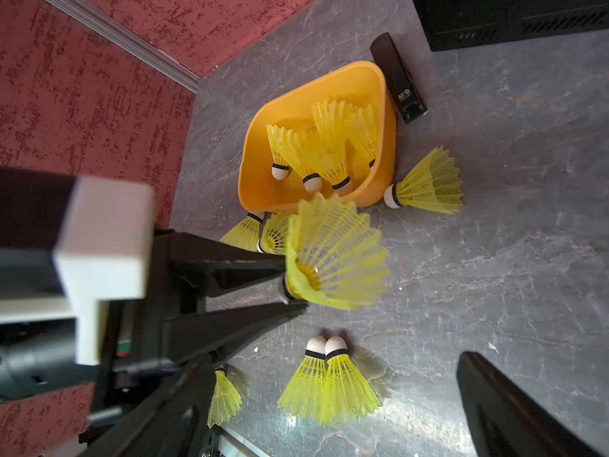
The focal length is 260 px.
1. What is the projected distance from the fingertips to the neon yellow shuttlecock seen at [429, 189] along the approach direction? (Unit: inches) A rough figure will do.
Roughly 7 in
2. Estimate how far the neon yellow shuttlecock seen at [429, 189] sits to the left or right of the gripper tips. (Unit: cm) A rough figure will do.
9 cm right
